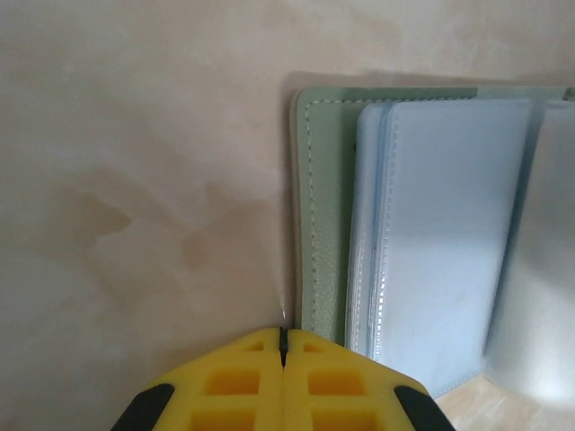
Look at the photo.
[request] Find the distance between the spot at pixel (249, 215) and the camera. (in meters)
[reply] about 0.082 m
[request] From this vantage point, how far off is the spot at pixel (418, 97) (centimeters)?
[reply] about 9.4 cm
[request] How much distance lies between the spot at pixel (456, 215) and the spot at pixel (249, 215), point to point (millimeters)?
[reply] about 61 mm
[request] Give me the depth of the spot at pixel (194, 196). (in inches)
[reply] about 2.9 in
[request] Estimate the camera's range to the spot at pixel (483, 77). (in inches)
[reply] about 4.1 in
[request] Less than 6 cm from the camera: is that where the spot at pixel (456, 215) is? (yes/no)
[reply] no
